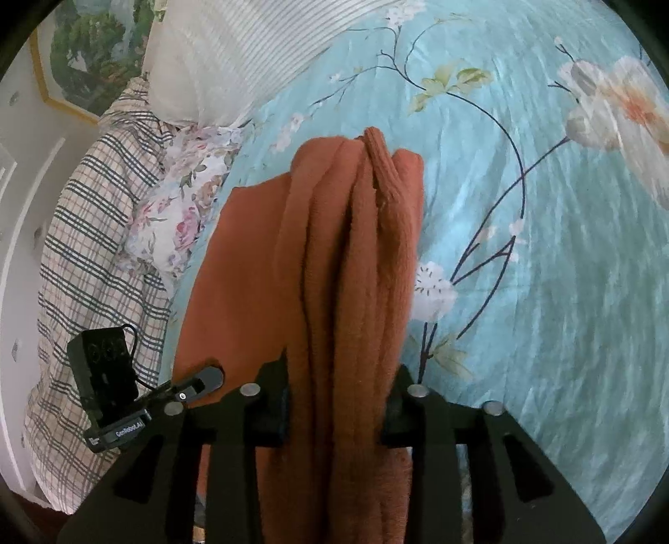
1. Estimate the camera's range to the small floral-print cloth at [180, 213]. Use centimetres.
roughly 53.0 centimetres
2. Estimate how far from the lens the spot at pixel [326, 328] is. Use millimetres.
roughly 98 millimetres
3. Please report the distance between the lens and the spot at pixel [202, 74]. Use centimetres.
roughly 36.7 centimetres
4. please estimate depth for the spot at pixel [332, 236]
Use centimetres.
roughly 10.5 centimetres
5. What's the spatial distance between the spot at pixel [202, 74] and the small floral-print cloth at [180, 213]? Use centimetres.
roughly 33.3 centimetres
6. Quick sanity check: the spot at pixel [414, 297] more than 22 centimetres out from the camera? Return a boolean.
false
